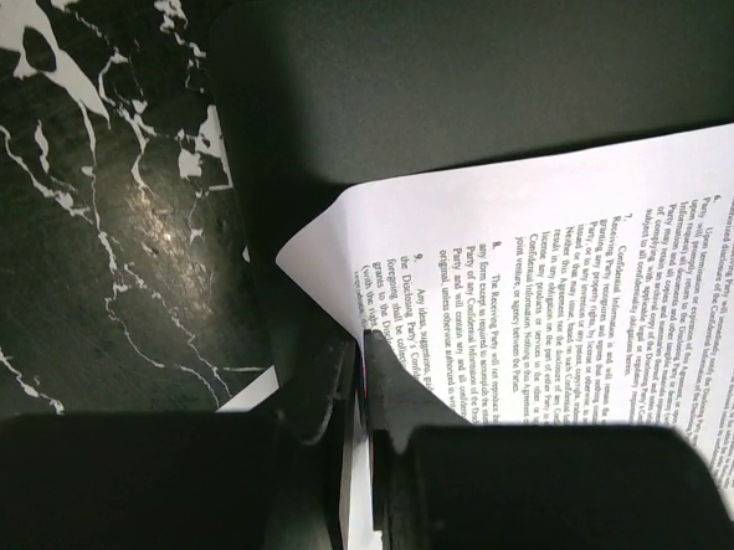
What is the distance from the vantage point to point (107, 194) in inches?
5.16

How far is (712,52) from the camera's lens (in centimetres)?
14.5

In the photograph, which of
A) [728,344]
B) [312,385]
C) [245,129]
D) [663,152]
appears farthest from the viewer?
[728,344]

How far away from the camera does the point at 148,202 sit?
0.13 metres

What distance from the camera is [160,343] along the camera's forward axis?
0.498 ft

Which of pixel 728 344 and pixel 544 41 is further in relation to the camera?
pixel 728 344

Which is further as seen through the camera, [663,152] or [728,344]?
[728,344]

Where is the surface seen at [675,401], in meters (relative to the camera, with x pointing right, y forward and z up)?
(0.134, 0.208, -0.055)

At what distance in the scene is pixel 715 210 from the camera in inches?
6.66

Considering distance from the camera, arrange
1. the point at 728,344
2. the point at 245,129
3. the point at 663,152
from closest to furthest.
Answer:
the point at 245,129 < the point at 663,152 < the point at 728,344

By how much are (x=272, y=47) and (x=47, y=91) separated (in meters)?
0.06

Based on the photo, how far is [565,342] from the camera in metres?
0.18

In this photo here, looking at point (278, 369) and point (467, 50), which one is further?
point (278, 369)

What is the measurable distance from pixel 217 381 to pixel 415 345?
68mm

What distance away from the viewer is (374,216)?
0.15 m

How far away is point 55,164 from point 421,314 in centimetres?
11.5

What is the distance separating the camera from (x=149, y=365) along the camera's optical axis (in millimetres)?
154

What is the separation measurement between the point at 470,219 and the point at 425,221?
0.01 meters

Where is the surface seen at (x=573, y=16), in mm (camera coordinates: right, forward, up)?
(58, 134, 72)

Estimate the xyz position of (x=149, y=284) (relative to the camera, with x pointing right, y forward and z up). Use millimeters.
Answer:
(-64, 143, -3)

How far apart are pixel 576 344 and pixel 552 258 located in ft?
0.14

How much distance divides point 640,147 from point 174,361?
16.4 cm

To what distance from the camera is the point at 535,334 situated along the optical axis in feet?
0.58
